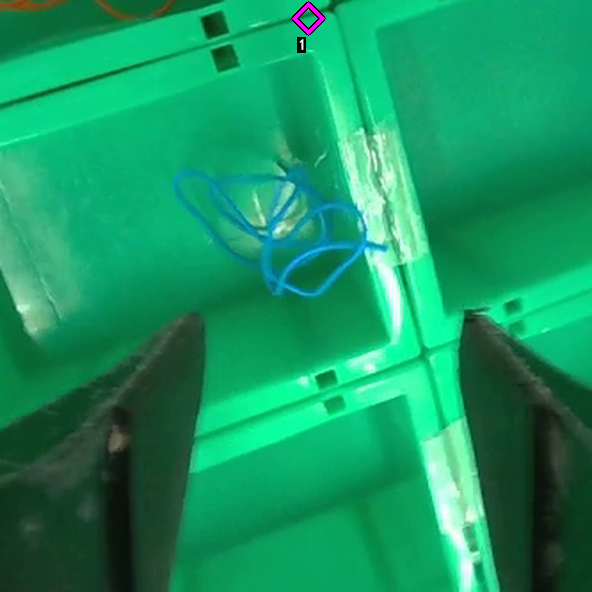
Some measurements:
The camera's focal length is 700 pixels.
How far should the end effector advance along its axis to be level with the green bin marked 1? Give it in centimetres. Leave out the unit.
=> 9.9
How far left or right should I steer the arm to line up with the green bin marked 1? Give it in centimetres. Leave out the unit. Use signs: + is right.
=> -0.6
